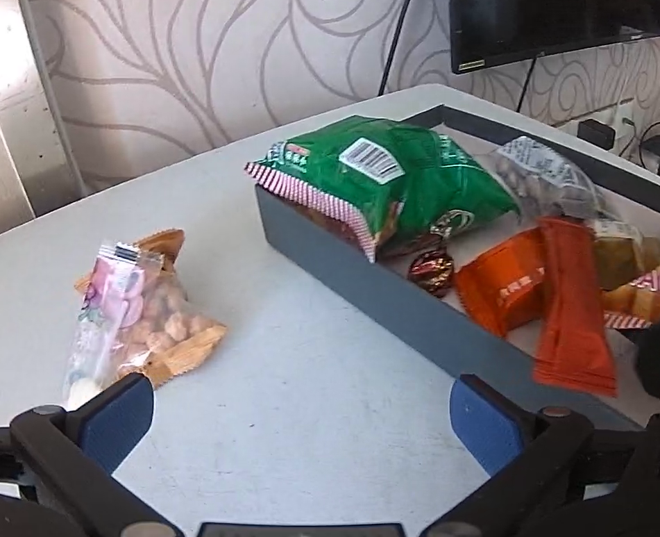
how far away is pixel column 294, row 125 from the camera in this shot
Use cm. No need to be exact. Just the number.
48
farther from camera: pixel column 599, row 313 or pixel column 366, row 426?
pixel column 366, row 426
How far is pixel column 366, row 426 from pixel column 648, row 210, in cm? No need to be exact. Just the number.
22
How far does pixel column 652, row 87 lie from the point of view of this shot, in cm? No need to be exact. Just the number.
100
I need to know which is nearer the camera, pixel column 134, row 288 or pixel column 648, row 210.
pixel column 134, row 288
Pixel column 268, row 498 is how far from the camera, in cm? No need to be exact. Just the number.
19
